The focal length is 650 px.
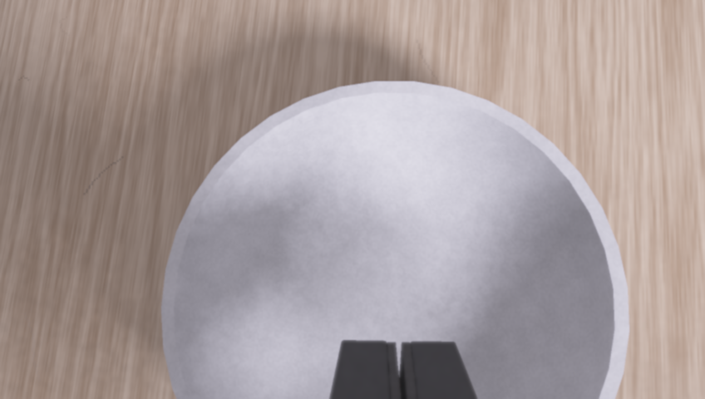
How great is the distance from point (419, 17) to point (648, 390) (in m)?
0.119

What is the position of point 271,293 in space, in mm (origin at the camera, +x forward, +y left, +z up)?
(172, 21, -25)

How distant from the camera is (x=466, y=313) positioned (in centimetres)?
16.8

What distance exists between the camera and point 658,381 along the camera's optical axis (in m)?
0.164

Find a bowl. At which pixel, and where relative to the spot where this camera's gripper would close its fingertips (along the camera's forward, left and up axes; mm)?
(394, 252), offset (43, -3, 24)

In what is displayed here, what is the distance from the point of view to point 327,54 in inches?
7.59

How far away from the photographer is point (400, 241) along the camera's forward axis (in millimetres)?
174

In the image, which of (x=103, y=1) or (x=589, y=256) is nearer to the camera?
(x=589, y=256)

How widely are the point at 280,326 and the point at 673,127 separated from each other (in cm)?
11.9

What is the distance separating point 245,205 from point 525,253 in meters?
0.072

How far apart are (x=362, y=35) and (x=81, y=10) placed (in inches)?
3.53

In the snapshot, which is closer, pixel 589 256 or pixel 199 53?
pixel 589 256

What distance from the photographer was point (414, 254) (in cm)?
17.3

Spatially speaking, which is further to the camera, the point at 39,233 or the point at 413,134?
the point at 39,233

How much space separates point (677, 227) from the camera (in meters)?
0.171

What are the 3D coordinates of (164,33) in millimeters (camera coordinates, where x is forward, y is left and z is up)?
(200, 58, 51)

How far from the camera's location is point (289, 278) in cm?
17.4

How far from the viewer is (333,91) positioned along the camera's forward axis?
6.25 inches
